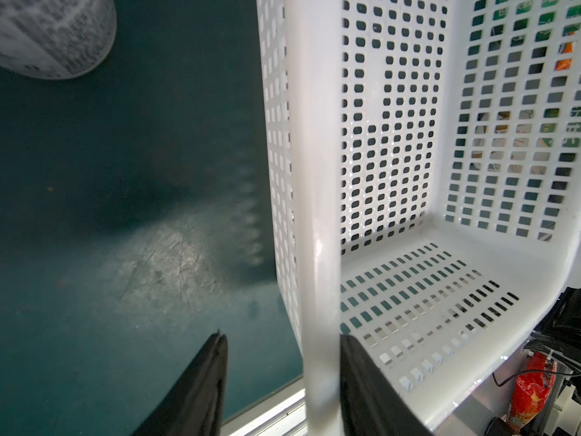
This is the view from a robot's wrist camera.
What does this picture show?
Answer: A close wrist-camera view shows a gripper's dark fingers at the rim of a white perforated plastic basket on a dark green surface, with part of a pale cylindrical object at the upper left.
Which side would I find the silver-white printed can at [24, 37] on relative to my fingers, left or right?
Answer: left
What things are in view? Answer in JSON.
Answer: ["white perforated plastic basket", "dark gripper fingers", "pale grey cylindrical object", "dark green surface", "red package", "dark cable"]
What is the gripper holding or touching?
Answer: Apparently the white basket's rim
